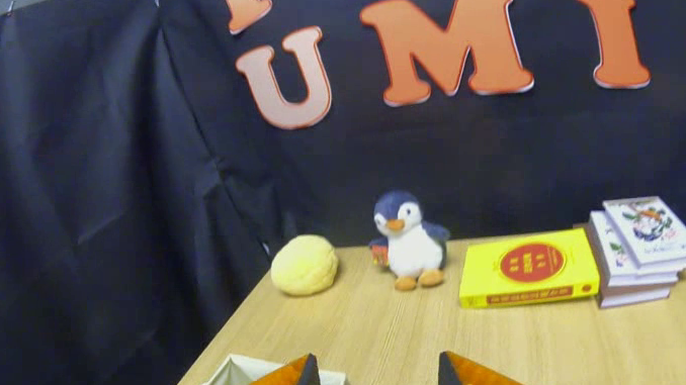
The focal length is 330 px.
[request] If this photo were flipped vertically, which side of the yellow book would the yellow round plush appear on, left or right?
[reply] left
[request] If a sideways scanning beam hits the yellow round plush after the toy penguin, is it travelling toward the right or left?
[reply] left
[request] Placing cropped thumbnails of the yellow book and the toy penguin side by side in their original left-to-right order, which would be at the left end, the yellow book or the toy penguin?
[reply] the toy penguin
